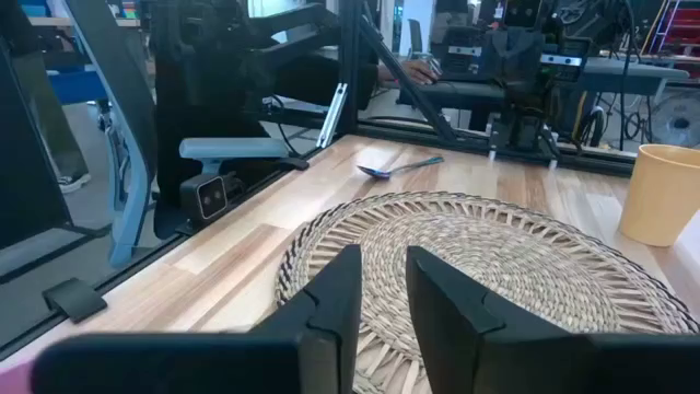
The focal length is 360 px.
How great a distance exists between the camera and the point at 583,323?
0.304 m

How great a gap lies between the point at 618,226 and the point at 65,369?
57.2 cm

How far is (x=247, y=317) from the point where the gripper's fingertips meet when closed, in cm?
23.1

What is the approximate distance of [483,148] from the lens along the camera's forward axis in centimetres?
69.9

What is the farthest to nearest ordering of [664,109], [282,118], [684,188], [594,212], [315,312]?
[664,109] > [282,118] > [594,212] > [684,188] > [315,312]

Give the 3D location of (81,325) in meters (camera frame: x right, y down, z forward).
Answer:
(-0.221, 0.103, 0.286)

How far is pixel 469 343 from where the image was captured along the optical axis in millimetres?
62

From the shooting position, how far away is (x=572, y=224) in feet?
1.529

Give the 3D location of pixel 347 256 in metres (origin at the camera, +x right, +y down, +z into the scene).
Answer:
(-0.001, 0.015, 0.095)

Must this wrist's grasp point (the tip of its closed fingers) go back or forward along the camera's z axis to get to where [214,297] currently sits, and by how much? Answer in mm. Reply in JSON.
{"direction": "forward", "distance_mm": 213}

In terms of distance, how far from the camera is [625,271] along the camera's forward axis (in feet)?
1.222

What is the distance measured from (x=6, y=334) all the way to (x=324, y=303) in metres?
0.349

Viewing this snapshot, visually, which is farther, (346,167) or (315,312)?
(346,167)

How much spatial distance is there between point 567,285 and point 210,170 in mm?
450

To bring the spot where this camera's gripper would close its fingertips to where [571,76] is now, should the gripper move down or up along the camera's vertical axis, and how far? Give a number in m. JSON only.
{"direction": "up", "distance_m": 0.189}

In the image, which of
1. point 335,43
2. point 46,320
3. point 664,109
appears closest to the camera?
point 46,320

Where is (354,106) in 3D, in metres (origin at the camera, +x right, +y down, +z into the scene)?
(0.007, -0.202, 0.771)

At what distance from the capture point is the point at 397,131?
769mm

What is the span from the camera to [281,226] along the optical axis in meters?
0.436

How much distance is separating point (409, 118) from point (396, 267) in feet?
1.862

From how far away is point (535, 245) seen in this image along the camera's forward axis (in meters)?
0.412

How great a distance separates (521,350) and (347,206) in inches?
17.13

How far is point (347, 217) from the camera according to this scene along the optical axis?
452 millimetres

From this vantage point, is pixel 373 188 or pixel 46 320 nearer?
pixel 46 320

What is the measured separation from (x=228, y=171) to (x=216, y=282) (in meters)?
0.210

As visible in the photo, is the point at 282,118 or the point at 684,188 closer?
the point at 684,188

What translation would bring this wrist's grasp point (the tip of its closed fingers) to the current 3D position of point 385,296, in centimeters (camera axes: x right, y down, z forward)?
(2.1, 7.1, 21.9)
